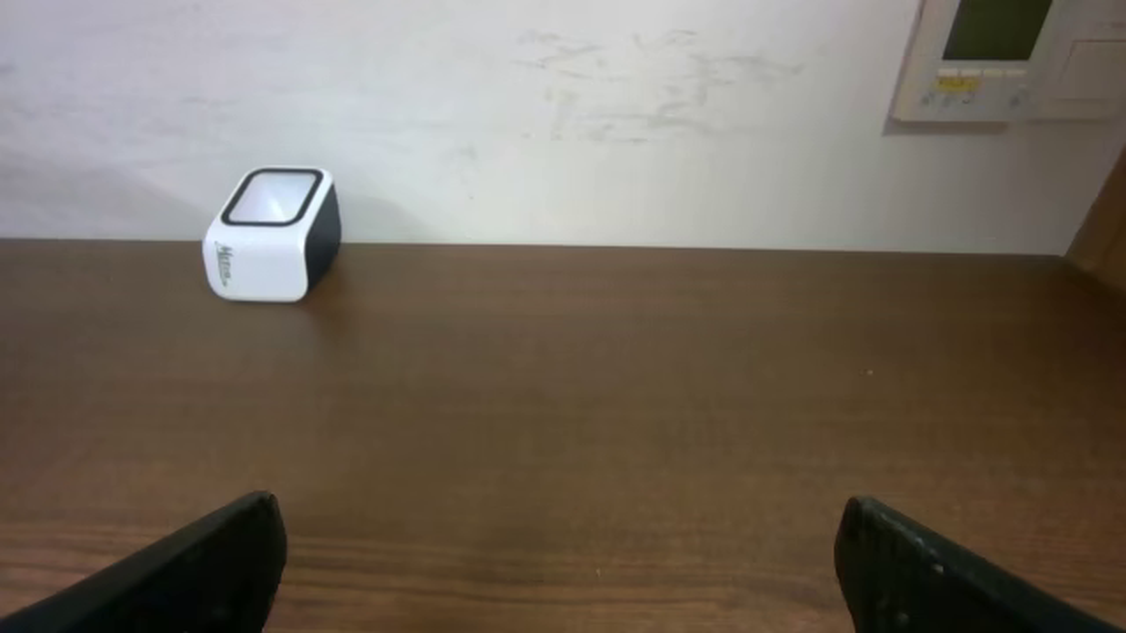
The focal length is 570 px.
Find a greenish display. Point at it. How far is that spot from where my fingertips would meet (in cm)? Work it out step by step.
Where the fingertips would meet: pixel (556, 523), depth ≈ 9.5 cm
Greenish display: pixel (1003, 51), depth ≈ 53.8 cm
Forward = object depth − fingertip depth = 53.8 − 9.5 = 44.3 cm
Right of the fingertips ≈ 42.5 cm
Down from the fingertips ≈ -28.5 cm
Straight-line distance = √(forward² + right² + down²) = √(44.3² + 42.5² + (-28.5)²) = 67.7 cm
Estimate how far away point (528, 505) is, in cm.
31.4
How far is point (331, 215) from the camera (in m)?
0.550
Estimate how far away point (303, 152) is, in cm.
58.7
